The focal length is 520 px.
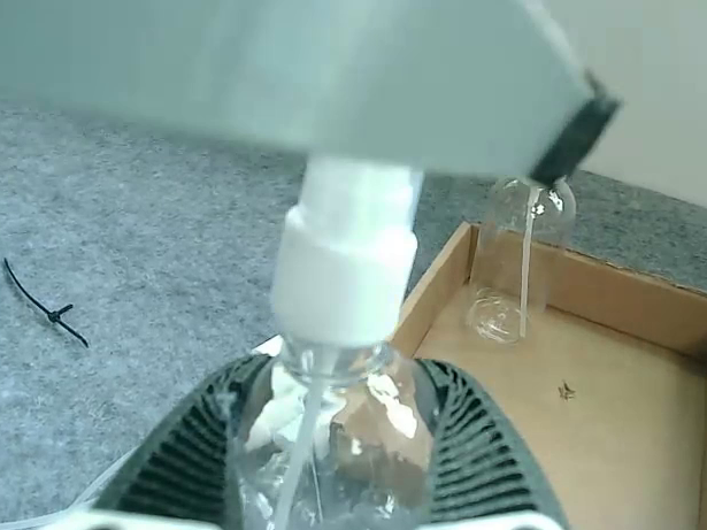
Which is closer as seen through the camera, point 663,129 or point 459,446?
point 459,446

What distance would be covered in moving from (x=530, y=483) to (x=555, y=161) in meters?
0.050

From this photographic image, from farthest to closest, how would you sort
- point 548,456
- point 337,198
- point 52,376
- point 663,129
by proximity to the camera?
point 663,129 → point 52,376 → point 548,456 → point 337,198

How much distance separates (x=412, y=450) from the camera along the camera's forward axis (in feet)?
0.319

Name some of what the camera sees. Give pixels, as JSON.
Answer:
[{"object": "black cable tie", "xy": [44, 307]}, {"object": "clear bottle", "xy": [336, 452]}]

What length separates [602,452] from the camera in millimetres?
237

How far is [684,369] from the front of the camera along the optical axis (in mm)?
271

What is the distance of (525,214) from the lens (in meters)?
0.233

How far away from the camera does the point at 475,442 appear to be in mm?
91

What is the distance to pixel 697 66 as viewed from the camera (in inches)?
13.66

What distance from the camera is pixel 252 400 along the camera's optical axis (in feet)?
0.323

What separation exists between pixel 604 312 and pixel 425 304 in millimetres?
106

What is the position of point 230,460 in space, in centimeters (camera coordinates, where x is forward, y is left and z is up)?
(9.2, 2.2, -3.5)

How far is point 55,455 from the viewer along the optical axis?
0.236 m

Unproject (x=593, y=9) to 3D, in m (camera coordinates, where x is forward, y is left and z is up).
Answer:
(0.367, -0.170, 0.181)

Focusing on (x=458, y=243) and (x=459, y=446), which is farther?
(x=458, y=243)

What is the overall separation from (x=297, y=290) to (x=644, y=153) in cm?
40.3

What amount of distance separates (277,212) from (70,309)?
0.481ft
